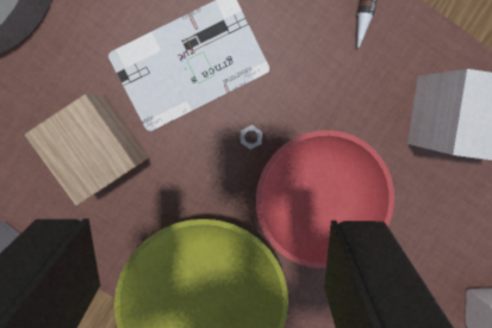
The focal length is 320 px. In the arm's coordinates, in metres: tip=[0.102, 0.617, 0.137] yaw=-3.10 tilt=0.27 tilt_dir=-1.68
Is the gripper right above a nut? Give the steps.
Nut: pixel (254, 143)
Where the gripper would land: (225, 167)
Gap right in the image ≈ 0.018 m
Gap up in the image ≈ 0.016 m
Image right, in the arm's axes = (cos(yaw), sin(yaw)) = (cos(-3.10), sin(-3.10)) = (-0.999, -0.042)
Image up, in the arm's axes = (-sin(yaw), cos(yaw)) = (0.042, -0.999)
Move = gap right · image right + gap up · image up = 0.018 · (-0.999, -0.042) + 0.016 · (0.042, -0.999) = (-0.017, -0.017) m
Target = tip + move = (0.102, 0.617) + (-0.017, -0.017) = (0.085, 0.600) m
Distance to move = √((-0.017)² + (-0.017)²) = 0.024 m
Lined up (within 0.02 m)? 0.024 ≥ 0.02, so no
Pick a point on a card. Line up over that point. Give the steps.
Card: pixel (190, 62)
Where the gripper would land: (225, 167)
Gap right in the image ≈ -0.022 m
Gap up in the image ≈ 0.066 m
Image right, in the arm's axes = (cos(yaw), sin(yaw)) = (cos(-3.10), sin(-3.10)) = (-0.999, -0.042)
Image up, in the arm's axes = (-sin(yaw), cos(yaw)) = (0.042, -0.999)
Move = gap right · image right + gap up · image up = -0.022 · (-0.999, -0.042) + 0.066 · (0.042, -0.999) = (0.025, -0.065) m
Target = tip + move = (0.102, 0.617) + (0.025, -0.065) = (0.127, 0.552) m
Distance to move = √(0.025² + (-0.065)²) = 0.070 m
Lined up before the move (within 0.02 m)? 0.070 ≥ 0.02, so no
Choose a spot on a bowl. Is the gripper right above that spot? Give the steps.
Bowl: pixel (321, 192)
Where the gripper would land: (225, 167)
Gap right in the image ≈ 0.060 m
Gap up in the image ≈ -0.015 m
Image right, in the arm's axes = (cos(yaw), sin(yaw)) = (cos(-3.10), sin(-3.10)) = (-0.999, -0.042)
Image up, in the arm's axes = (-sin(yaw), cos(yaw)) = (0.042, -0.999)
Move = gap right · image right + gap up · image up = 0.060 · (-0.999, -0.042) + (-0.015) · (0.042, -0.999) = (-0.061, 0.012) m
Target = tip + move = (0.102, 0.617) + (-0.061, 0.012) = (0.041, 0.629) m
Distance to move = √((-0.061)² + 0.012²) = 0.062 m
Lined up (within 0.02 m)? 0.062 ≥ 0.02, so no
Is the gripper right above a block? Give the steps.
Block: pixel (86, 146)
Where the gripper would land: (225, 167)
Gap right in the image ≈ -0.073 m
Gap up in the image ≈ 0.017 m
Image right, in the arm's axes = (cos(yaw), sin(yaw)) = (cos(-3.10), sin(-3.10)) = (-0.999, -0.042)
Image up, in the arm's axes = (-sin(yaw), cos(yaw)) = (0.042, -0.999)
Move = gap right · image right + gap up · image up = -0.073 · (-0.999, -0.042) + 0.017 · (0.042, -0.999) = (0.074, -0.014) m
Target = tip + move = (0.102, 0.617) + (0.074, -0.014) = (0.176, 0.603) m
Distance to move = √(0.074² + (-0.014)²) = 0.075 m
Lined up (within 0.02 m)? 0.075 ≥ 0.02, so no
